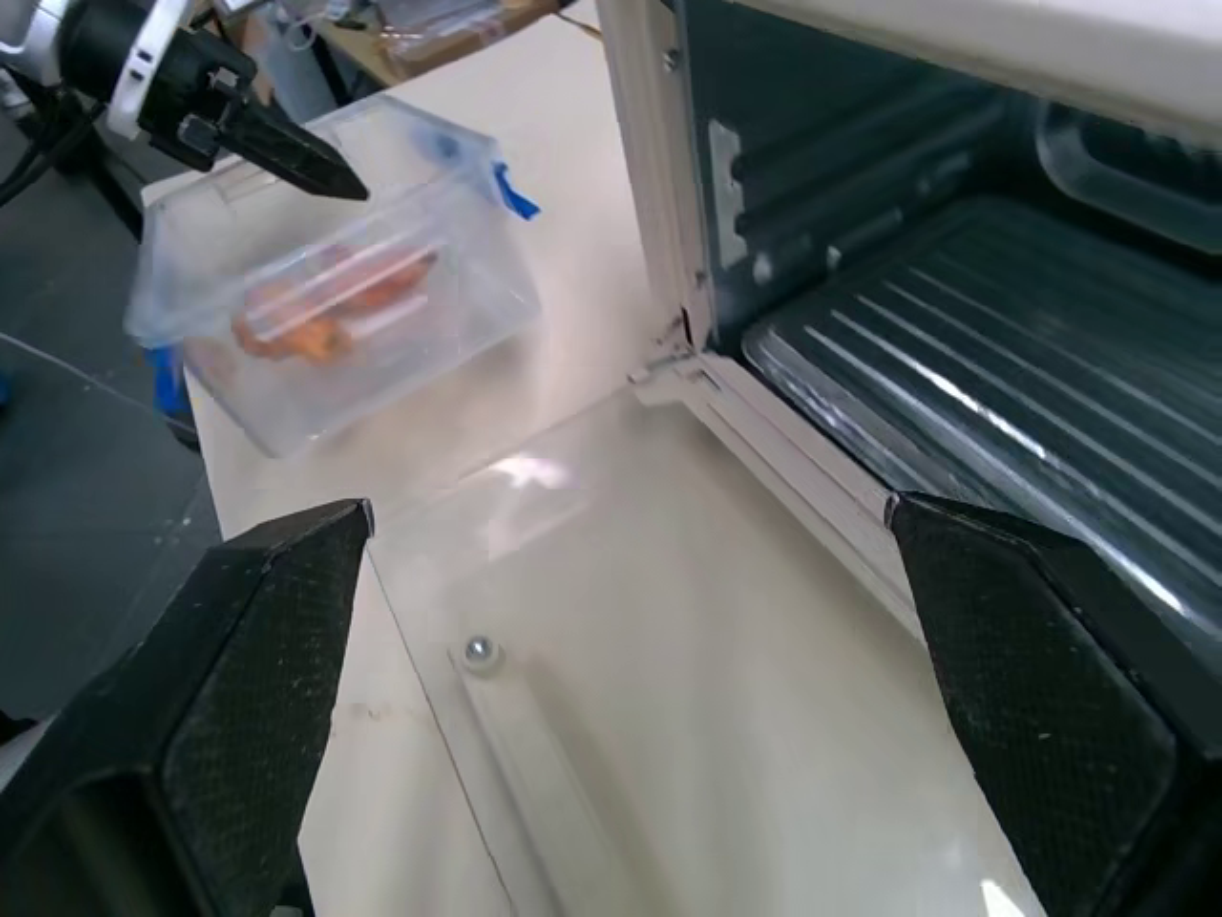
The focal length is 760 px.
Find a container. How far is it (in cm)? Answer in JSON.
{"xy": [312, 306], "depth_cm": 32.5}
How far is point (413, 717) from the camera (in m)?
0.259
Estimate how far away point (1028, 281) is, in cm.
28.1
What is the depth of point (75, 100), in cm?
36.7
